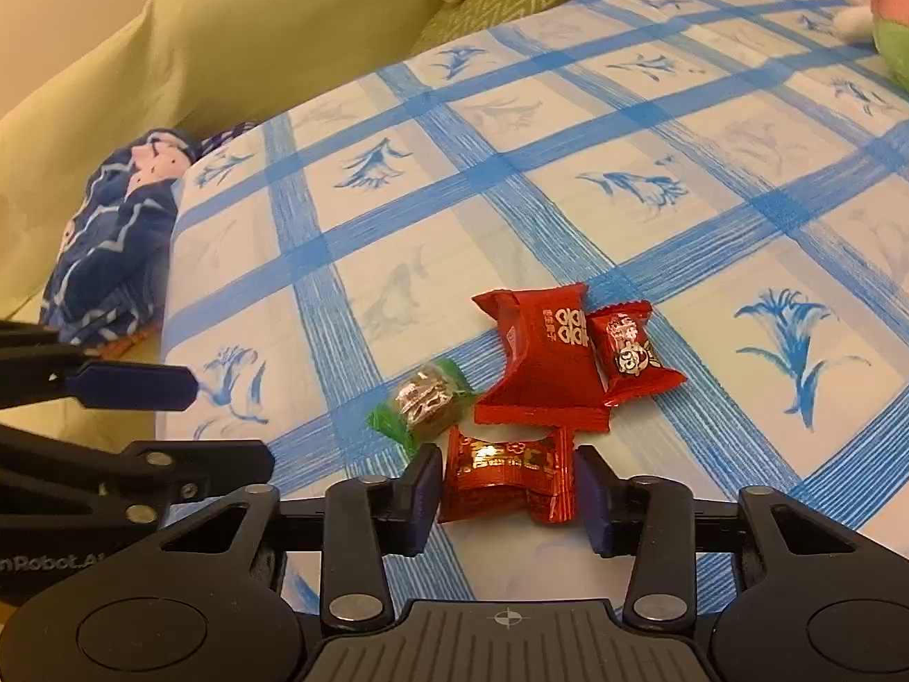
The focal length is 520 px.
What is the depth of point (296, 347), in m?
0.228
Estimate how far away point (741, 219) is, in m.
0.232
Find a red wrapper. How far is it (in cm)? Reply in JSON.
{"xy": [618, 327], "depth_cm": 18.1}
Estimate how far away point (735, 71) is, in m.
0.325
